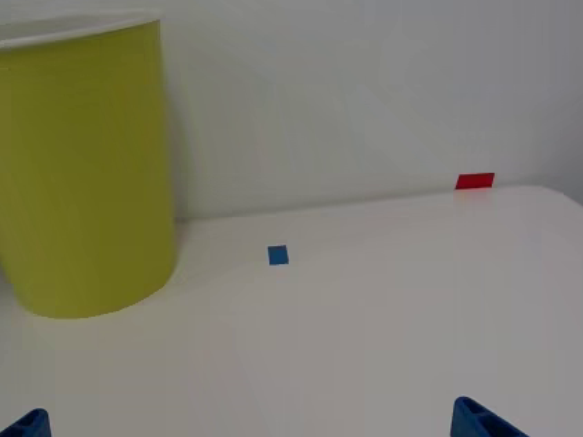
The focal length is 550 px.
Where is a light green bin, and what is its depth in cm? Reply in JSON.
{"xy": [68, 163], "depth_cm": 39.9}
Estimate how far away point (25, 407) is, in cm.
37.9
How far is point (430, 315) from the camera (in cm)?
43.3
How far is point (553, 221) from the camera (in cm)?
55.7
